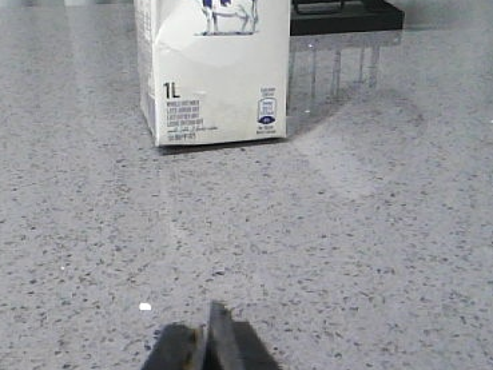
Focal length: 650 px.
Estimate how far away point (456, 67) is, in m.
0.479
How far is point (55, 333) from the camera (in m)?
0.226
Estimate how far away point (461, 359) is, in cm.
20.7
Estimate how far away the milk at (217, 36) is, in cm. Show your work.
Real span ~ 7.9 cm
Edge pixels: (138, 36), (289, 36)
Apparent span = 289 - 138 = 151 px
Distance from the camera = focal length * real span / apparent span = 650 * 7.9 / 151 = 34.0 cm
